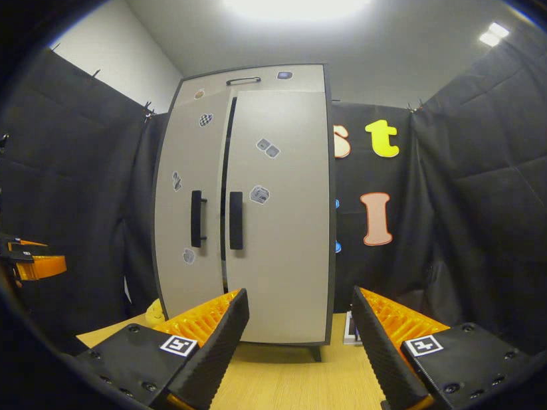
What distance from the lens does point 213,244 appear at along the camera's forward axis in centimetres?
48.3

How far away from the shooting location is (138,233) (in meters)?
1.034

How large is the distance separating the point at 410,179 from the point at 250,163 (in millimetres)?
988

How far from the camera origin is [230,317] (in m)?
0.111

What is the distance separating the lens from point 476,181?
535 mm

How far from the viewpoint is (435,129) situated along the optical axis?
804mm

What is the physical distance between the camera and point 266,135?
47.8cm

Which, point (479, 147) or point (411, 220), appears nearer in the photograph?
point (479, 147)

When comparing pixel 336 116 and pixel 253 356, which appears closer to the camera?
pixel 253 356

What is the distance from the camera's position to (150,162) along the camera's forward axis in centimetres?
111.1

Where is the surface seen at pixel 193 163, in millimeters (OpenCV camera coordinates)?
(-210, -121, 519)

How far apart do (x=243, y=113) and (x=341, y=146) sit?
0.781m

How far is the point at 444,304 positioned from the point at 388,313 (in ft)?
3.560

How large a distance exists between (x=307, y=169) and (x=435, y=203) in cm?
84.1

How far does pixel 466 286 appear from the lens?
0.567 metres

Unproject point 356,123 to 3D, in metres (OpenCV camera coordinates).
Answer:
(0.481, -0.552, 1.111)

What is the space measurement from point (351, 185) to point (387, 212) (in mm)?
268

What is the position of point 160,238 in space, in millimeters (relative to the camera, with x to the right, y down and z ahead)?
(-330, 107, 549)

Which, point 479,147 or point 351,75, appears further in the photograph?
point 351,75

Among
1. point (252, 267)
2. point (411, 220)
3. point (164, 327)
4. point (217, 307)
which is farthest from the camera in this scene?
point (411, 220)

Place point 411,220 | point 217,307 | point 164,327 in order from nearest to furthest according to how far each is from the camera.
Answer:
1. point 164,327
2. point 217,307
3. point 411,220

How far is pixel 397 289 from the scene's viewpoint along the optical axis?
976 mm

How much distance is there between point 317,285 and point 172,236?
405 millimetres
